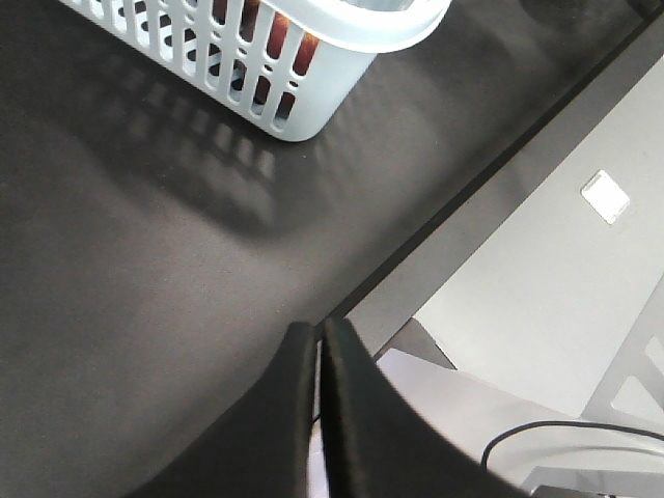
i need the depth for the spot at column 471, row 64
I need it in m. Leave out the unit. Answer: 0.439
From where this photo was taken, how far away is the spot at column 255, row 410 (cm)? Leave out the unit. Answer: 7.9
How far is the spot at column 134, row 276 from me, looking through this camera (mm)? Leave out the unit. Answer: 297
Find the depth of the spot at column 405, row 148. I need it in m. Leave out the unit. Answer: 0.386
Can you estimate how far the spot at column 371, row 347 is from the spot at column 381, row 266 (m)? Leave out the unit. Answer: 0.075
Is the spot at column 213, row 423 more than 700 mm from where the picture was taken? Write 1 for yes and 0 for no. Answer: 0
